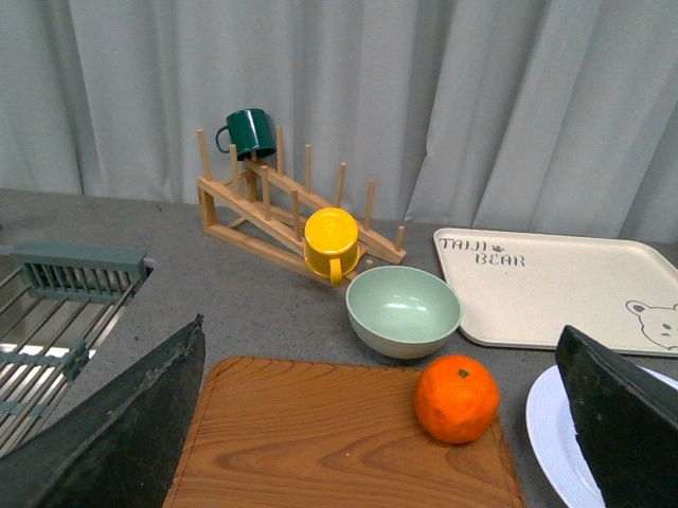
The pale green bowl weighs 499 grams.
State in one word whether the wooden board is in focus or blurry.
Focused
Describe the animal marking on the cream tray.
It has a simple line drawing of a bear's face.
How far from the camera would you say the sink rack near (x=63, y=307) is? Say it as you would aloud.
sixty-four centimetres
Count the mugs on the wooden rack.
There are two mugs on the wooden rack.
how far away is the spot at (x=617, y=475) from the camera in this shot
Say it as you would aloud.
eight centimetres
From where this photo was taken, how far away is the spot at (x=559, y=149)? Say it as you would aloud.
sixty-nine centimetres
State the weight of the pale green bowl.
499 grams
